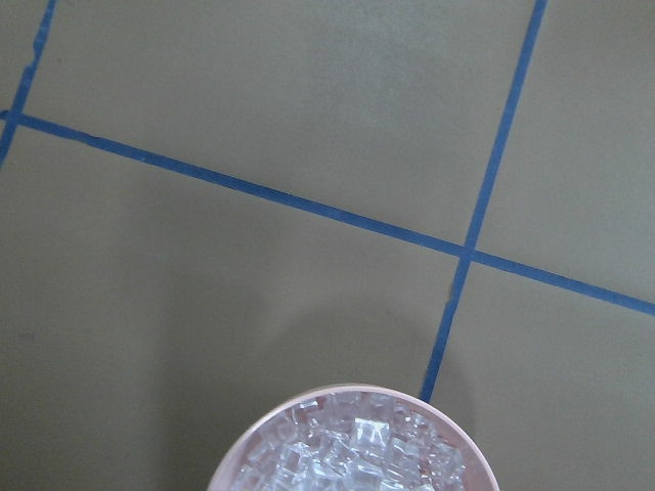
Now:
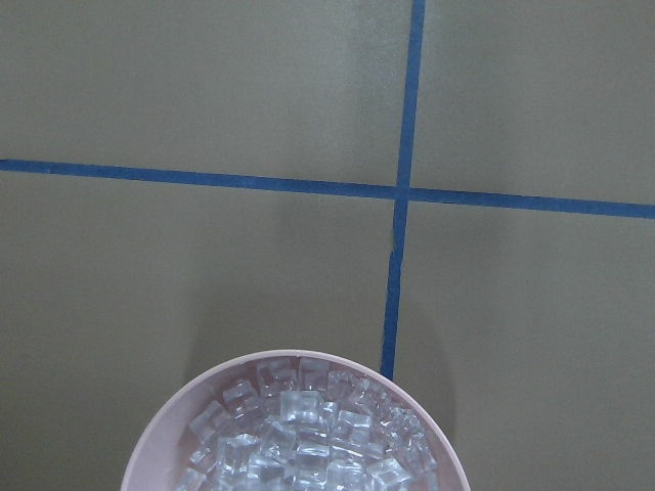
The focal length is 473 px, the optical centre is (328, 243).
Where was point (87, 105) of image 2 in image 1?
[193, 105]
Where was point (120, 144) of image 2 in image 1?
[219, 150]
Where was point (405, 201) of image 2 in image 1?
[468, 260]
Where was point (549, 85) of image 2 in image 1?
[606, 188]
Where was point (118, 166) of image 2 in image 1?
[213, 170]
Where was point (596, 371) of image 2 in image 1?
[590, 433]
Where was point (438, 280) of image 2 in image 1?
[481, 335]
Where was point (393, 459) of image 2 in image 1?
[430, 485]
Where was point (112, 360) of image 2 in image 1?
[174, 350]
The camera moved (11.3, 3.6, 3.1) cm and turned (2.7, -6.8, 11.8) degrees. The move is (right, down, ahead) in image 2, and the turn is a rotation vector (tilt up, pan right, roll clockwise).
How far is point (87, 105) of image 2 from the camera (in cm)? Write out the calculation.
In image 1: (193, 105)
Lens distortion: small
Corrected for the turn = (193, 105) rotated by (-2.7, 6.8, -11.8) degrees = (231, 156)
Disparity in x = 231 - 87 = 144 px
Pixels from centre = 231 - 328 = -97 px
Depth = (focal length * move right - pixels from centre * move ahead) / disparity = (473 * 11.3 - (-97) * 3.1) / 144 = (5344.9 - (-300.7)) / 144 = 5645.6 / 144 = 39.2 cm
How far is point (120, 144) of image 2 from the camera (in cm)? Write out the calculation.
In image 1: (219, 150)
Lens distortion: small
Corrected for the turn = (219, 150) rotated by (-2.7, 6.8, -11.8) degrees = (263, 192)
Disparity in x = 263 - 120 = 143 px
Pixels from centre = 263 - 328 = -65 px
Depth = (focal length * move right - pixels from centre * move ahead) / disparity = (473 * 11.3 - (-65) * 3.1) / 143 = (5344.9 - (-201.5)) / 143 = 5546.4 / 143 = 38.8 cm
